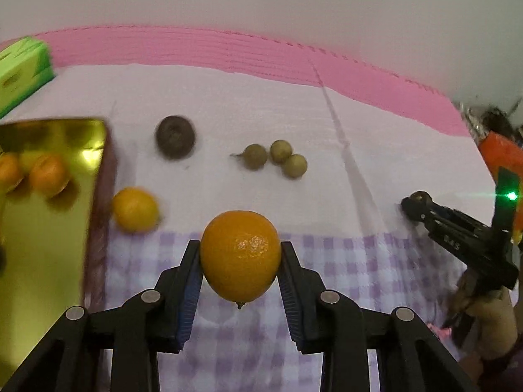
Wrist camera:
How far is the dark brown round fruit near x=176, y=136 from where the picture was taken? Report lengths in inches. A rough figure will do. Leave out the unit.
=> 9
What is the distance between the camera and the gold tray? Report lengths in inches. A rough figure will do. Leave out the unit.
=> 6
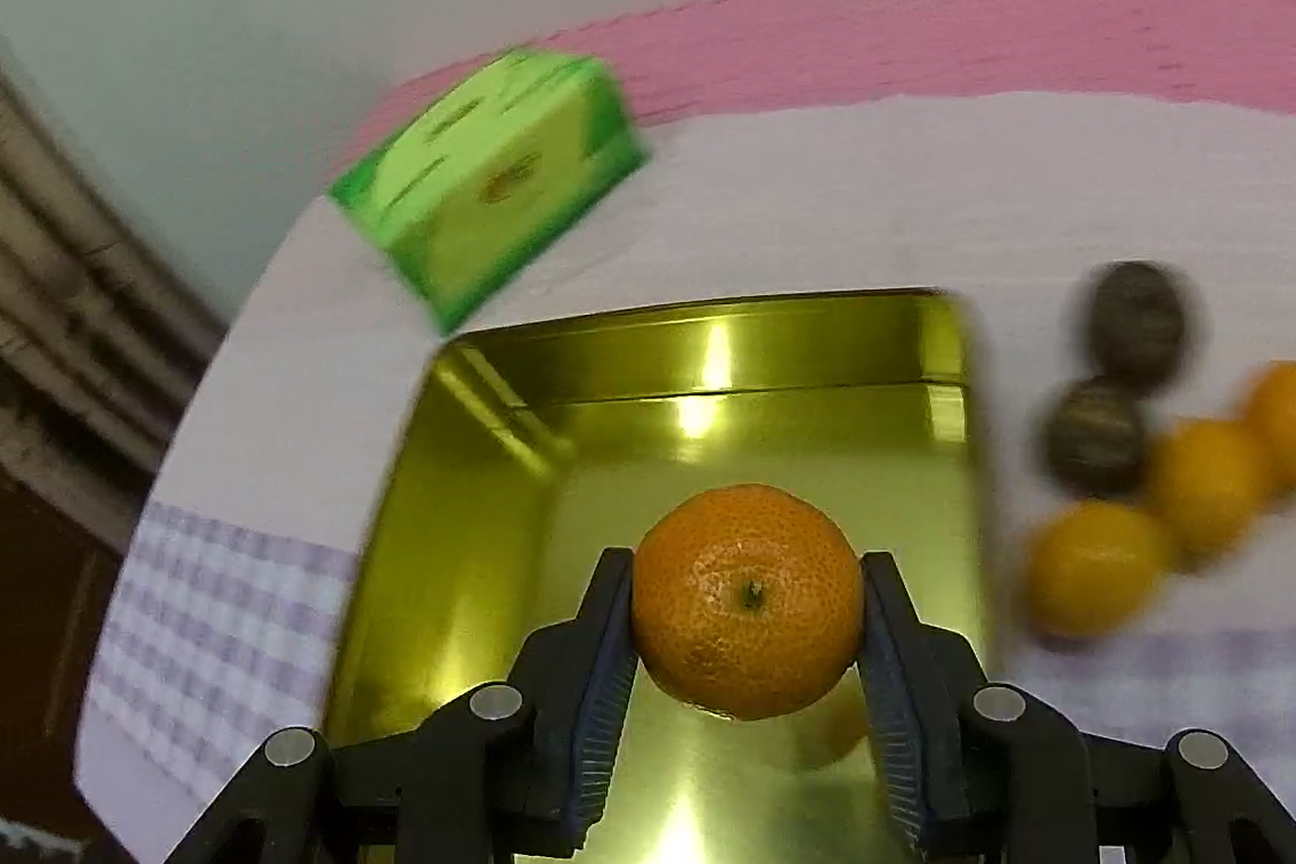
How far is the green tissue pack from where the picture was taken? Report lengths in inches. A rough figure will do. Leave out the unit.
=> 11
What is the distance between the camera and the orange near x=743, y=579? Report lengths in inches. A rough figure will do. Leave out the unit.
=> 4
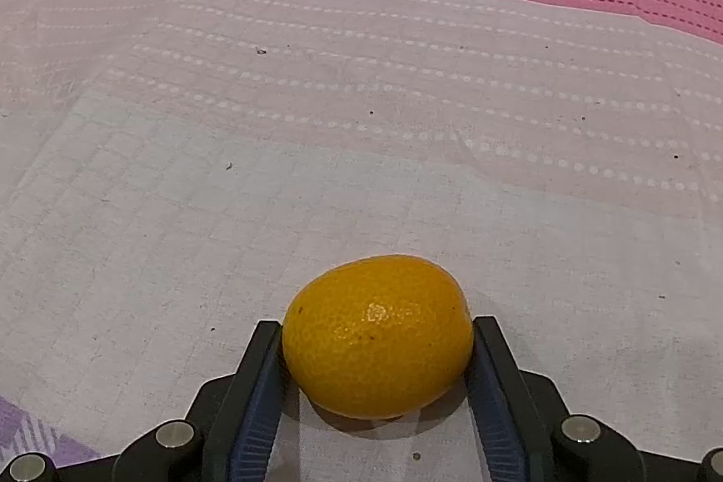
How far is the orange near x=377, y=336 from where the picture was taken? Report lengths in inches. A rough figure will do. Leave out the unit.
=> 4
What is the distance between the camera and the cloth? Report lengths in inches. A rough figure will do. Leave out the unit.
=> 7
